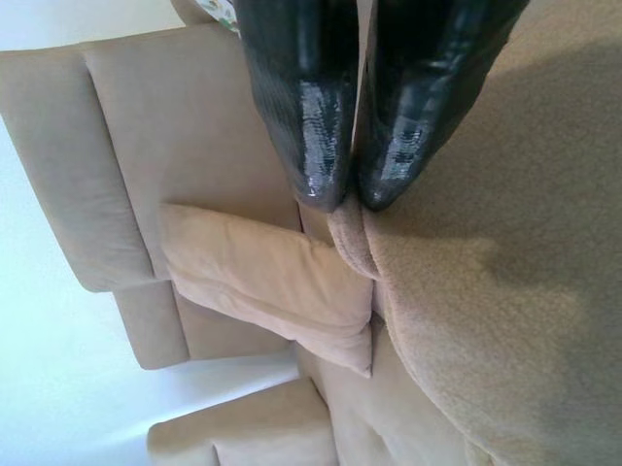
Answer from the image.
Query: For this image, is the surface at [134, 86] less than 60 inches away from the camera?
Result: yep
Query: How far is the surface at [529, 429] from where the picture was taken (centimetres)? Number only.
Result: 10.3
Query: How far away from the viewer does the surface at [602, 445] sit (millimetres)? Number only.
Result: 98
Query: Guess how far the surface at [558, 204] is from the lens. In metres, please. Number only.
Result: 0.096
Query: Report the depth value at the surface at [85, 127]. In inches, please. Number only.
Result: 34.3
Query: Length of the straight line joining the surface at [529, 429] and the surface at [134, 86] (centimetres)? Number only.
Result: 94.8
